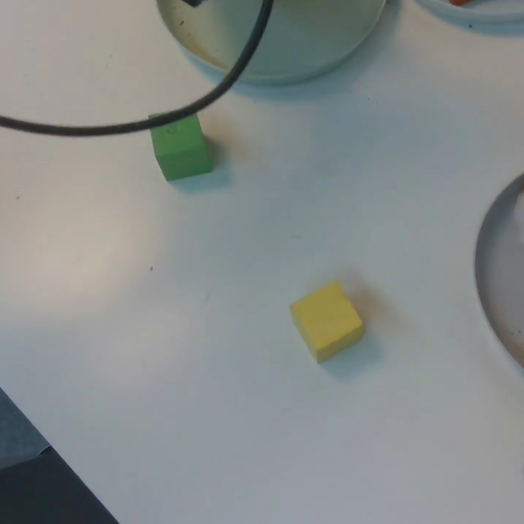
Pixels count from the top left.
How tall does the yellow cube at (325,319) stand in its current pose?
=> Approx. 3.7 centimetres.
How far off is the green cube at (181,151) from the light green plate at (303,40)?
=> Approx. 15.0 centimetres.
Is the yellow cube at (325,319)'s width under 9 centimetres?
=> Yes.
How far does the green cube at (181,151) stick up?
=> Approx. 3.7 centimetres.
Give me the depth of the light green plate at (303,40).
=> Approx. 53.8 centimetres.
